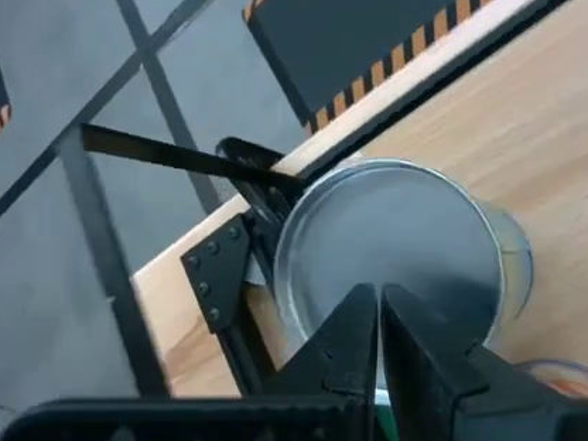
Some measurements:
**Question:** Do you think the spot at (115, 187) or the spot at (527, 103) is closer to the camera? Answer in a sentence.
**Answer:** Between the spot at (115, 187) and the spot at (527, 103), the lens is nearest to the spot at (527, 103).

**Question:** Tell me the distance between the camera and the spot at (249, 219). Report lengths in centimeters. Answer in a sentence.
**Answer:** The estimated depth of the spot at (249, 219) from the camera is 30.4 cm.

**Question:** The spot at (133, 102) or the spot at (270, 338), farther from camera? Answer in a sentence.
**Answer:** Depth comparison of the spot at (133, 102) and the spot at (270, 338): the farther is the spot at (133, 102).

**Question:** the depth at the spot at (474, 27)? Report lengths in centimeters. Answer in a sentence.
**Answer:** Along the camera's viewing axis, the spot at (474, 27) is 24.3 cm out.

